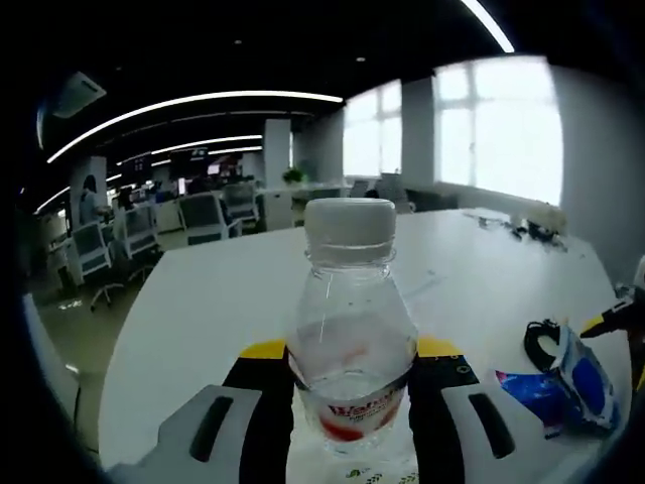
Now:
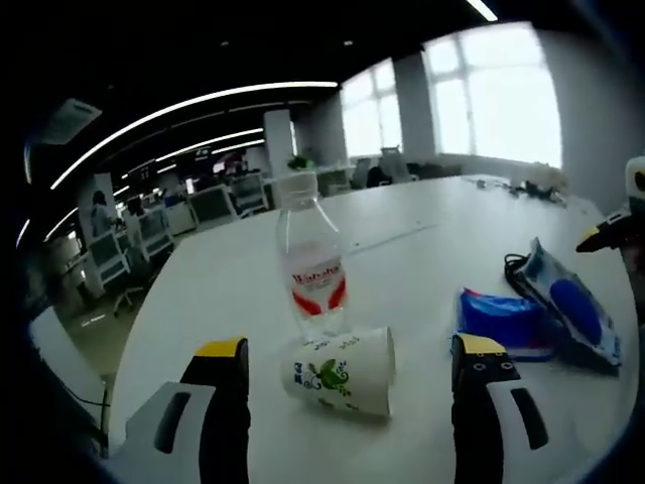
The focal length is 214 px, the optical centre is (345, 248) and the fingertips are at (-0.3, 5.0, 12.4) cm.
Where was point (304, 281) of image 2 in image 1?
[350, 413]
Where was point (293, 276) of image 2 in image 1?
[330, 407]
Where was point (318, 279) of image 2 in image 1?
[373, 407]
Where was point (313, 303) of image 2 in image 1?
[354, 430]
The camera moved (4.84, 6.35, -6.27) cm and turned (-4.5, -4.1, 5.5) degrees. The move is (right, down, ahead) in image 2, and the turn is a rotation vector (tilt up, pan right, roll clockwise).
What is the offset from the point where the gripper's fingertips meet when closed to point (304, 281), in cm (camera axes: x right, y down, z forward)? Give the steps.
Match in image 1: (350, 413)
Lens distortion: too large to triangulate
Estimated depth ~ 16.0 cm
Right of the camera = (x - centre x) * depth / focal length = (304 - 345) * 16.0 / 214 = -3.1 cm
Down from the camera = (y - centre y) * depth / focal length = (281 - 248) * 16.0 / 214 = 2.5 cm
From the fingertips = (right, down, depth) - fingertips = (-3.1, 2.5, 16.0) - (-0.3, 5.0, 12.4) = (-2.8, -2.5, 3.6) cm
Between the fingers? no
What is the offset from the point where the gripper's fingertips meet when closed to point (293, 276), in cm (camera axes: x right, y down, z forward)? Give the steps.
Match in image 1: (330, 407)
Lens distortion: too large to triangulate
Estimated depth ~ 15.9 cm
Right of the camera = (x - centre x) * depth / focal length = (293 - 345) * 15.9 / 214 = -3.9 cm
Down from the camera = (y - centre y) * depth / focal length = (276 - 248) * 15.9 / 214 = 2.1 cm
From the fingertips = (right, down, depth) - fingertips = (-3.9, 2.1, 15.9) - (-0.3, 5.0, 12.4) = (-3.6, -2.9, 3.5) cm
Between the fingers? no
